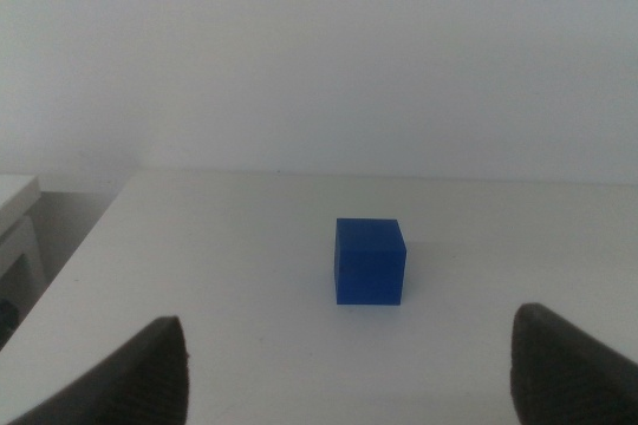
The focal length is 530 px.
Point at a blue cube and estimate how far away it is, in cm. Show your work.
Location: (369, 252)
Opposite edges: (370, 220), (370, 303)
Size in the image = 303 − 220 = 83 px
Actual size ≈ 6.6 cm
Depth = focal length × actual size ÷ size in the image = 530 × 6.6 ÷ 83 = 42.1 cm
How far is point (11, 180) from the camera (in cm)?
58.2
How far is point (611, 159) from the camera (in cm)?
63.3
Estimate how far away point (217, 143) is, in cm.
61.1
